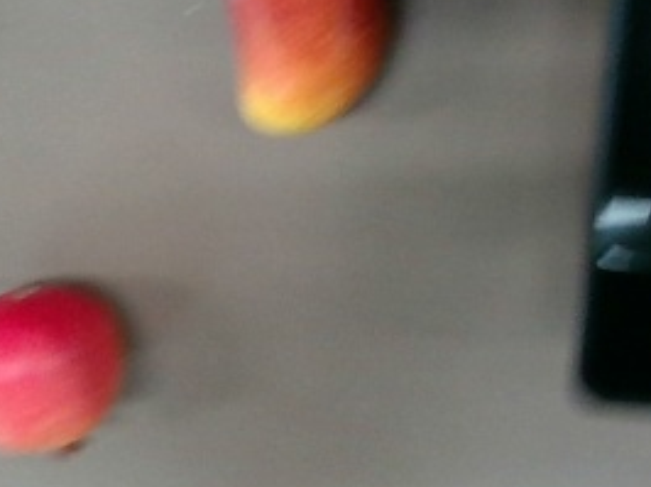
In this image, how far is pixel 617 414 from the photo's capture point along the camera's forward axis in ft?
1.563

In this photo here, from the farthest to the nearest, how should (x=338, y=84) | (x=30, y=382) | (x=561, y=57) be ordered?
1. (x=30, y=382)
2. (x=561, y=57)
3. (x=338, y=84)

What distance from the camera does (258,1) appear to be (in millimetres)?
357

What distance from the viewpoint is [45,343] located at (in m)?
0.450

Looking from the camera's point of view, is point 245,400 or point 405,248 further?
point 245,400

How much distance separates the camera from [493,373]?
477mm

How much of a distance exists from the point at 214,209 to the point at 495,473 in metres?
0.203

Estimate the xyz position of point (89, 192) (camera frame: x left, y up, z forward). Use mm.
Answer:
(113, 26, 470)

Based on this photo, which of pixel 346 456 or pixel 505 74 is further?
pixel 346 456

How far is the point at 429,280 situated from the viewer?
45.9cm

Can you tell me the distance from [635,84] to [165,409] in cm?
29.7

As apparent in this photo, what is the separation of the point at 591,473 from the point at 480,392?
2.97 inches

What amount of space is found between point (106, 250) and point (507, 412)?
8.56 inches

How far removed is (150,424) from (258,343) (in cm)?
8.3

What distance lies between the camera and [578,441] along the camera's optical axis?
487 millimetres

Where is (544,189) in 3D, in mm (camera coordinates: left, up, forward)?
(-101, 25, 428)

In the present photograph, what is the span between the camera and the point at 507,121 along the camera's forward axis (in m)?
0.416

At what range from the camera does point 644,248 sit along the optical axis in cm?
43.2

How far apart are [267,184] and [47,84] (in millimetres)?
111

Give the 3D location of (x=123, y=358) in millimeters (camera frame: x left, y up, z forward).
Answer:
(104, -59, 512)

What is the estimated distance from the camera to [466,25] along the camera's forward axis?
400 millimetres

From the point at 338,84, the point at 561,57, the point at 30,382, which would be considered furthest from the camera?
the point at 30,382

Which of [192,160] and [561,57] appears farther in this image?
[192,160]
